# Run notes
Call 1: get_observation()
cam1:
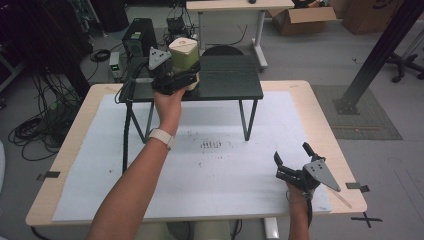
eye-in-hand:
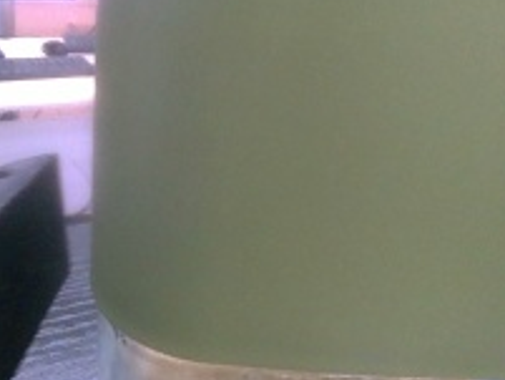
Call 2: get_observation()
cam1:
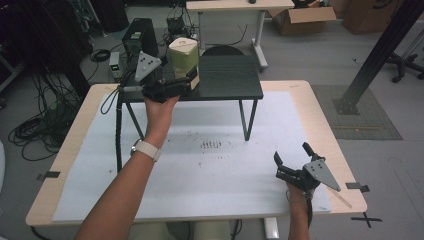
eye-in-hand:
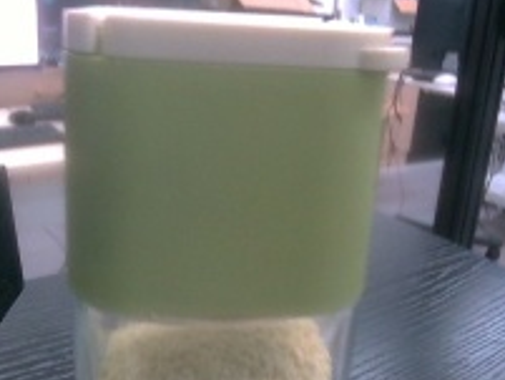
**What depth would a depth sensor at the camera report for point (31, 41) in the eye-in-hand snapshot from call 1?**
Approx. 4.8 ft.

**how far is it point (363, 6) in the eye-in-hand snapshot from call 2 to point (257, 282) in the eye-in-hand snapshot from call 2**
Approx. 11.8 ft.

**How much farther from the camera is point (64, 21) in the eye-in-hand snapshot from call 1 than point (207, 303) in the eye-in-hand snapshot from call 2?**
6.6 ft.

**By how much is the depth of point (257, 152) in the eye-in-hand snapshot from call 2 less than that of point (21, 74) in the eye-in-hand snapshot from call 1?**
3.6 ft.

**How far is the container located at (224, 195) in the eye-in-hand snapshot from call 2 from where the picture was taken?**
Approx. 0.3 ft.

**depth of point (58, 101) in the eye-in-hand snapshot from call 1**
Approx. 3.6 ft.

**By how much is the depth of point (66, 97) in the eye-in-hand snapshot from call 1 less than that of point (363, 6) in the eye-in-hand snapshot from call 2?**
7.6 ft.

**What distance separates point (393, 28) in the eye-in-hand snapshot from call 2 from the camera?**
Approx. 11.1 ft.

